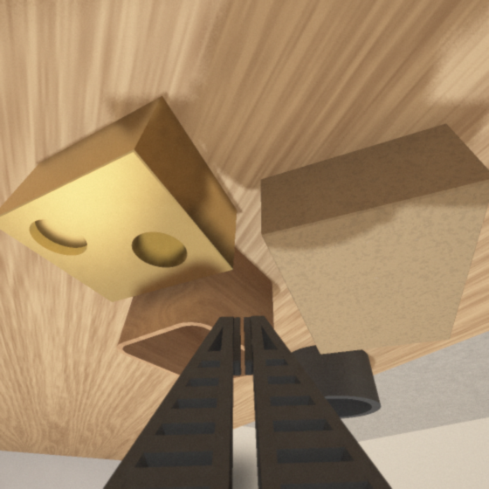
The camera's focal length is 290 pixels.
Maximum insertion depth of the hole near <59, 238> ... 0.005 m
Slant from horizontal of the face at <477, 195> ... 0°
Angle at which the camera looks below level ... 42°
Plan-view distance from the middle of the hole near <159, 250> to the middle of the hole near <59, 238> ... 0.042 m
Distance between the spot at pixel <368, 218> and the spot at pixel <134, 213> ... 0.090 m
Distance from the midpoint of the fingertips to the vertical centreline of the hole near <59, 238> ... 0.079 m
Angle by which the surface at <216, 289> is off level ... 90°
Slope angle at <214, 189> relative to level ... 90°
